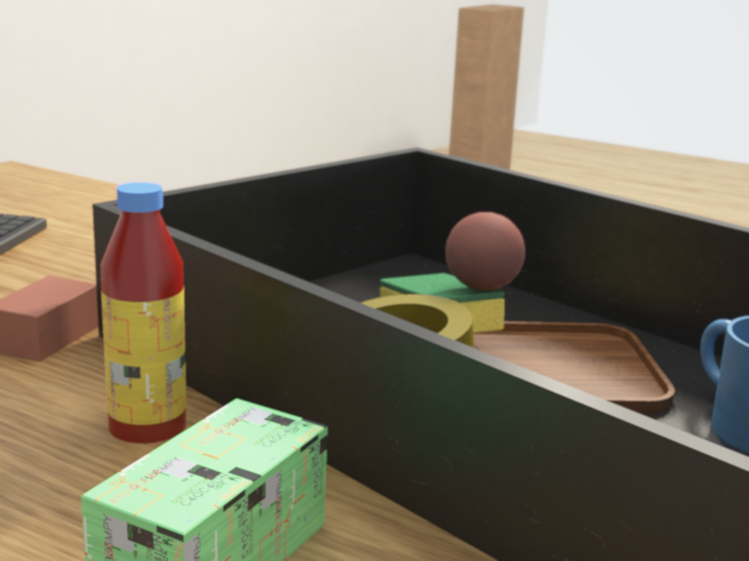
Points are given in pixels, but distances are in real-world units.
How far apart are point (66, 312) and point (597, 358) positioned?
0.454m

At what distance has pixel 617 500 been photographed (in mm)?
540

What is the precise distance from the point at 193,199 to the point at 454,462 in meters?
0.410

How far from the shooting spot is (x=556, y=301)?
1.028 meters

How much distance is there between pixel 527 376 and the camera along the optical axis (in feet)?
1.878

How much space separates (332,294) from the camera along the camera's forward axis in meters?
0.684

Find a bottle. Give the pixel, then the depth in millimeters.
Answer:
(143, 322), 698 millimeters

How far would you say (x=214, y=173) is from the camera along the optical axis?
396.7 centimetres

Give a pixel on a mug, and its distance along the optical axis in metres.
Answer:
(730, 380), 0.751 metres

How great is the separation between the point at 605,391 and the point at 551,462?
27.5 centimetres

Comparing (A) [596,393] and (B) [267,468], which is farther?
(A) [596,393]

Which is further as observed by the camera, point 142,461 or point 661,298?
point 661,298

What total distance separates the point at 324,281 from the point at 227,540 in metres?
0.533

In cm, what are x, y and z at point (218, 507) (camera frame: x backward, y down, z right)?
(-52.7, 11.6, -8.0)

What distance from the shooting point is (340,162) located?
1.050 meters

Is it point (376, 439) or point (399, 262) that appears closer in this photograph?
point (376, 439)

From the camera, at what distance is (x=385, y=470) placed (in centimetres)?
66.8

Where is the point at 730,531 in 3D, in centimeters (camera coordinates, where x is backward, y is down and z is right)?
(-49.6, 12.1, 17.1)

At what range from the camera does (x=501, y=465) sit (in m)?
0.594
